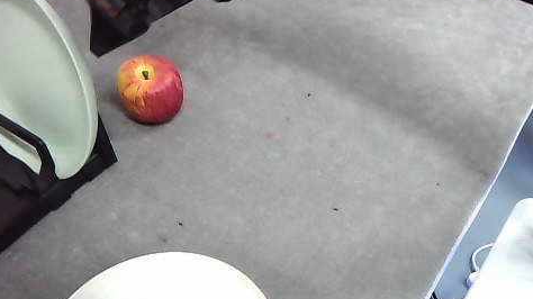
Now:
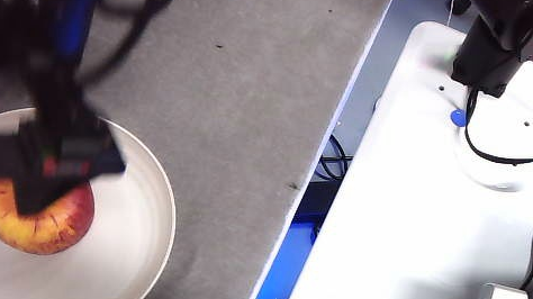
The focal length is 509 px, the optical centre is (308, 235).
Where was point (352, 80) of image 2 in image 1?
[455, 247]
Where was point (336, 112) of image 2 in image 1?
[438, 276]
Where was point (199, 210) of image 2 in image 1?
out of view
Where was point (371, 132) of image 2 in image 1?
[472, 298]
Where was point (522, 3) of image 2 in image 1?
out of view
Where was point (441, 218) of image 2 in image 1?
out of view
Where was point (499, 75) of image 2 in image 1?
out of view
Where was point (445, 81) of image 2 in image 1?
out of view
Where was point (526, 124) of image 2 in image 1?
out of view
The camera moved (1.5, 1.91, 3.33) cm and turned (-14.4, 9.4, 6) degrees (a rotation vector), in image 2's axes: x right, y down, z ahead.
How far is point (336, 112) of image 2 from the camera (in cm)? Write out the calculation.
Same point in image 1: (438, 276)
Lens distortion: small
Corrected for the turn = (438, 276) rotated by (14.4, -9.4, -6) degrees = (350, 138)
Disparity in y = 138 - 112 = 26 px
Pixels from centre = 138 - 235 = -97 px
Depth = (focal length * move down - pixels from centre * move ahead) / disparity = (509 * 1.91 - (-97) * 3.33) / 26 = (972.19 - (-323.01)) / 26 = 1295.2 / 26 = 49.8 cm
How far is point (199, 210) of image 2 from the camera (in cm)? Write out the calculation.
Same point in image 1: out of view, so can't triangulate
Depth by eye ~ 43.0 cm
